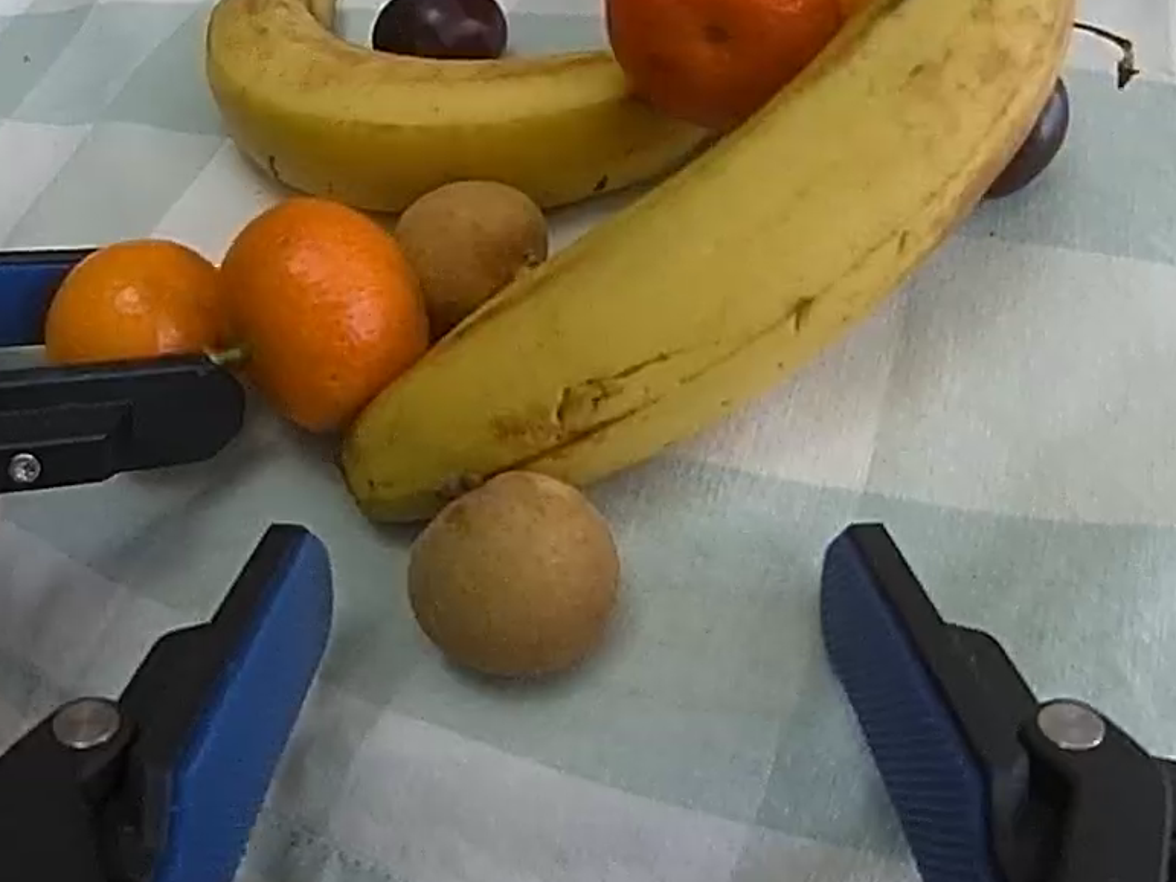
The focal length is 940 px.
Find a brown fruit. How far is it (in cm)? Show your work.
Position in the image: (510, 580)
Edge pixels: (466, 495), (567, 668)
Size in pixels = √((567 - 466)² + (668 - 495)²) = 200 px
True size ≈ 2.6 cm
Distance = focal length · true size / size in pixels = 940 · 2.6 / 200 = 12.2 cm
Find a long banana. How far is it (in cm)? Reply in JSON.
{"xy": [739, 264], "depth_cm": 12.0}
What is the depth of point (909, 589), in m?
0.094
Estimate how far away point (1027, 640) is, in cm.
11.0
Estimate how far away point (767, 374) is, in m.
0.126
